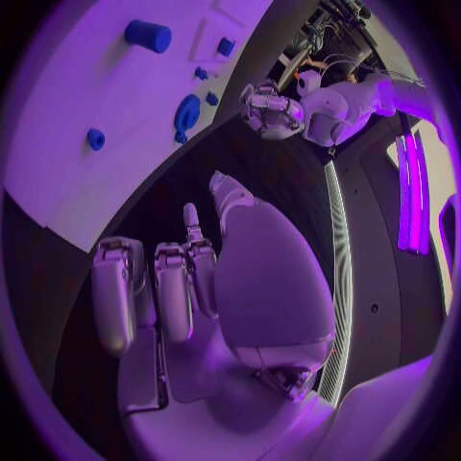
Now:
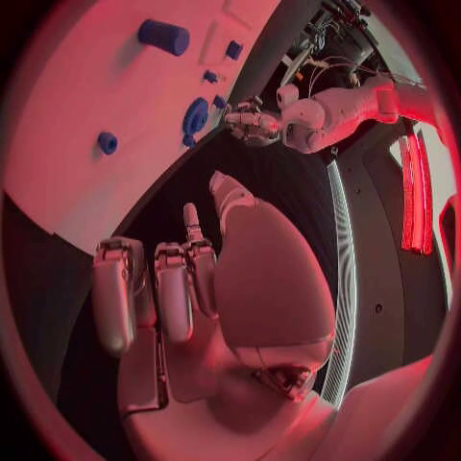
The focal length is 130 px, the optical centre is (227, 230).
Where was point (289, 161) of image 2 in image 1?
[286, 162]
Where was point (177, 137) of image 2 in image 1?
[168, 134]
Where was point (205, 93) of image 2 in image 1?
[196, 90]
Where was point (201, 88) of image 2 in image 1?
[192, 85]
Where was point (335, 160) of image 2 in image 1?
[332, 161]
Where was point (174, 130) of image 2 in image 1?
[165, 126]
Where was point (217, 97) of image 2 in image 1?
[209, 94]
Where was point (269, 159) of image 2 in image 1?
[265, 159]
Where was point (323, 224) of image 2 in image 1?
[319, 224]
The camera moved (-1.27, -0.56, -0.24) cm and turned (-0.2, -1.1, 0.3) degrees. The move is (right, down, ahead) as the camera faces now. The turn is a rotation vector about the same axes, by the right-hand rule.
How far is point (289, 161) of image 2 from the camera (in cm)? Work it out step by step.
Same point in image 1: (286, 162)
Lens distortion: too large to triangulate
Depth by eye ~ 121.6 cm
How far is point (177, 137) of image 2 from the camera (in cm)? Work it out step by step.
Same point in image 1: (168, 134)
Lens distortion: too large to triangulate
Depth by eye ~ 19.8 cm
